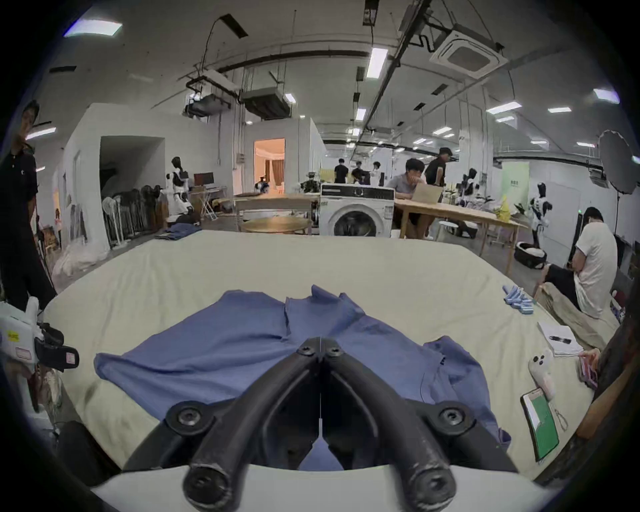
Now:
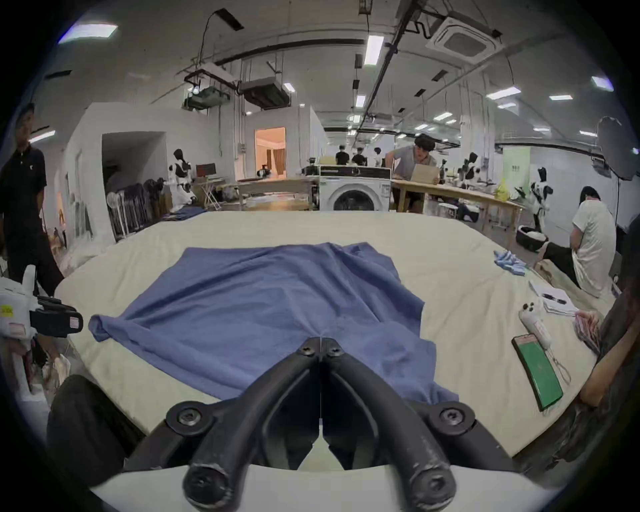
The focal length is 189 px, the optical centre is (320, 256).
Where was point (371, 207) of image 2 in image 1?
[373, 228]
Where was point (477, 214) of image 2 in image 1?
[476, 230]
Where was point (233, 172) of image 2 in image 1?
[231, 182]
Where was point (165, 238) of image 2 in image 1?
[158, 261]
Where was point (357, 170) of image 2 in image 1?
[360, 190]
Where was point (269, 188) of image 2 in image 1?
[267, 205]
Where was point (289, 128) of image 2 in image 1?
[288, 139]
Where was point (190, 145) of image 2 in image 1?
[189, 153]
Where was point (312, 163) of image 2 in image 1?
[311, 178]
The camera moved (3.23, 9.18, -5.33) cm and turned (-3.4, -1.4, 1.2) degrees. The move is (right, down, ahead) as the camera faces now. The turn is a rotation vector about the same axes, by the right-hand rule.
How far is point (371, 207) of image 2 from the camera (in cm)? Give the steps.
Match in image 1: (373, 228)
Lens distortion: small
Corrected for the turn = (373, 228) rotated by (3.4, 1.4, -1.2) degrees = (378, 215)
Shift in y = 215 - 207 = 8 px, too small to triangulate
Depth by eye ≈ 152.2 cm
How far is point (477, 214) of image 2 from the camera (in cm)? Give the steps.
Match in image 1: (476, 230)
Lens distortion: too large to triangulate
Depth by eye ≈ 312.1 cm
